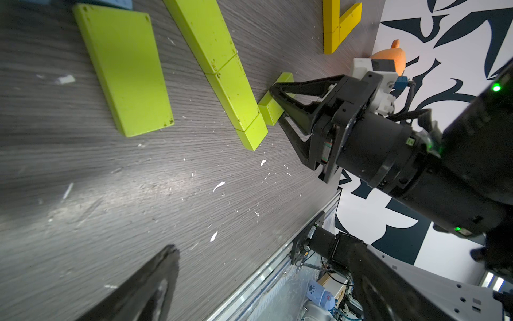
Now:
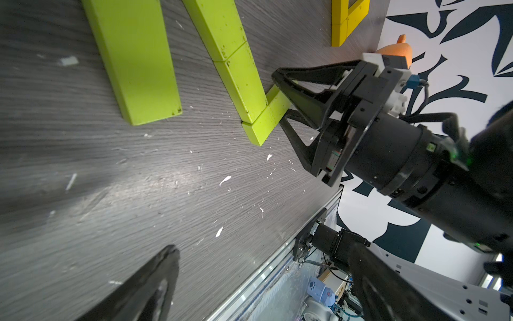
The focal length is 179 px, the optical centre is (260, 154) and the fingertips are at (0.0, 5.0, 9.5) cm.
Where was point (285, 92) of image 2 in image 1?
[279, 102]
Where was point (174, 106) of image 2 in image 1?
[166, 118]
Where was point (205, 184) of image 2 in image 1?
[198, 190]
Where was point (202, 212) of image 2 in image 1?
[197, 217]
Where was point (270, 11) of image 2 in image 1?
[261, 24]
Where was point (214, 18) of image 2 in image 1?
[204, 34]
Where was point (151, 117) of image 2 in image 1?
[144, 129]
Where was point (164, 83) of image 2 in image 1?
[156, 97]
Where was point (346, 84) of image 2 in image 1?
[330, 96]
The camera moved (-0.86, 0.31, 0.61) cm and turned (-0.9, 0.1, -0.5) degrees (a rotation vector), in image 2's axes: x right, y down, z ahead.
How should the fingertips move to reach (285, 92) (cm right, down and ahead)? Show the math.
Match in image 1: (279, 102)
Lens distortion: small
Without the rotation = (279, 102) rotated by (0.9, -0.1, 0.5) degrees = (279, 99)
Disparity in y = 99 − 92 = 7 px, too small to triangulate
Estimated depth ≈ 16.0 cm
Right of the camera ≈ 2.2 cm
Down from the camera ≈ -5.2 cm
From the fingertips = (right, down, depth) − fingertips = (2.2, -5.2, 16.0) − (0.0, 5.0, 9.5) = (2.2, -10.2, 6.5) cm
Between the fingers? no
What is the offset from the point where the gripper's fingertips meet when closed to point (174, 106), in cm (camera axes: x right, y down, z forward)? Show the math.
Match in image 1: (166, 118)
Lens distortion: small
Without the rotation = (166, 118) rotated by (0.9, -0.1, 0.5) degrees = (166, 114)
Disparity in x = 166 − 174 = -8 px, too small to triangulate
Estimated depth ≈ 11.3 cm
Right of the camera ≈ -5.4 cm
Down from the camera ≈ -2.8 cm
From the fingertips = (right, down, depth) − fingertips = (-5.4, -2.8, 11.3) − (0.0, 5.0, 9.5) = (-5.4, -7.8, 1.8) cm
Between the fingers? no
